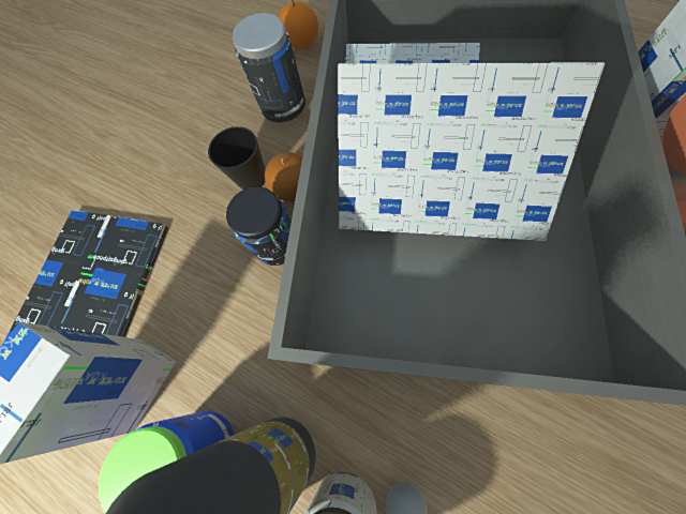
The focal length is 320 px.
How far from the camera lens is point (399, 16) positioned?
568 millimetres

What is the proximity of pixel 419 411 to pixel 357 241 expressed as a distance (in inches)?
9.39

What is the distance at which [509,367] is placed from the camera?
1.320ft

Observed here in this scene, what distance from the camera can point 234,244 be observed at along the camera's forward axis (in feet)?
1.64

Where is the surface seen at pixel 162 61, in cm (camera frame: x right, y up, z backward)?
(-36.3, 39.3, -65.2)

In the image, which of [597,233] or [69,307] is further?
[69,307]

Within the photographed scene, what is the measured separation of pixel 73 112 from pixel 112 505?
72.5 centimetres

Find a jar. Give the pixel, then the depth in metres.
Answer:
[261,224], 0.380 metres

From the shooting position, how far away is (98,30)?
0.70 metres

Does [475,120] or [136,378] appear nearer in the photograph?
[475,120]

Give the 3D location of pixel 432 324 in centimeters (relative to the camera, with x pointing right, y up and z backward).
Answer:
(11.8, -9.0, -42.8)

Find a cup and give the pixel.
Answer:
(235, 153)

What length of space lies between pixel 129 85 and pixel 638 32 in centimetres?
93.8

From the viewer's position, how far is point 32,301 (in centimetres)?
48.2

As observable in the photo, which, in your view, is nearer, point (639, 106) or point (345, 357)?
point (345, 357)

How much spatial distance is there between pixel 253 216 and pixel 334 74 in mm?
280

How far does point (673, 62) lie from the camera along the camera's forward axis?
373 mm

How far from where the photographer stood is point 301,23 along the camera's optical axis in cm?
57.0

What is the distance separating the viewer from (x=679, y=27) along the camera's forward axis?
364mm

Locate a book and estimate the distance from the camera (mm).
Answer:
(94, 274), 488 mm
